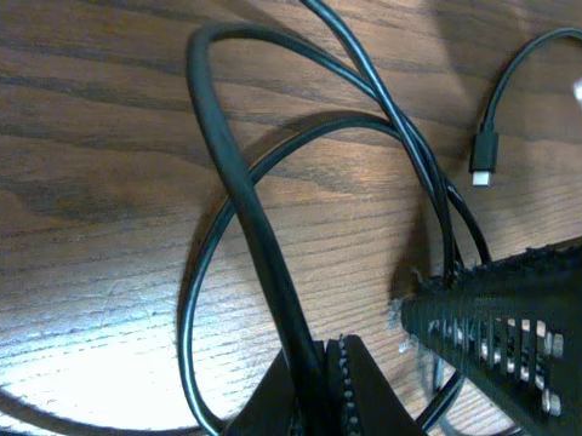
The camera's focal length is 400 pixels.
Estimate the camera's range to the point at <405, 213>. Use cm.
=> 17.4
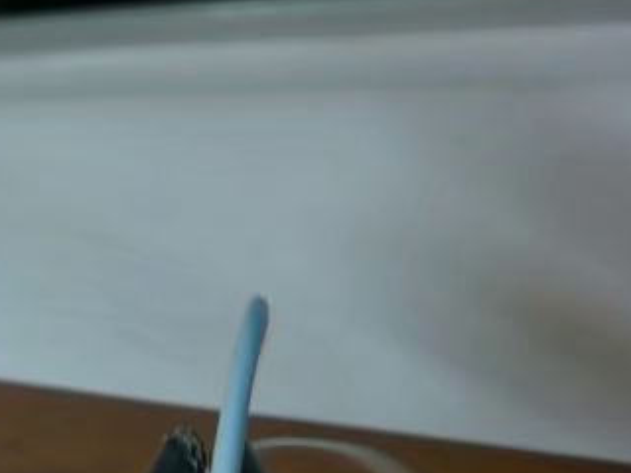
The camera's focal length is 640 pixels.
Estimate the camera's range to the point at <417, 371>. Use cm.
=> 49.5
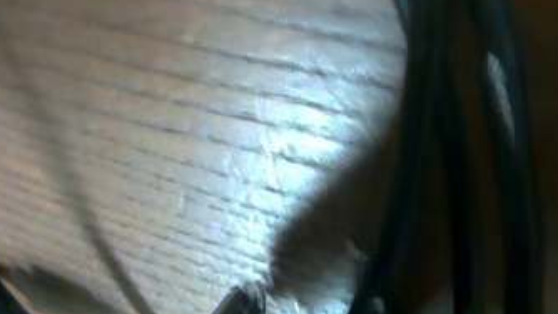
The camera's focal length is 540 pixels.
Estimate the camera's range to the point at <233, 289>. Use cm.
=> 10.9
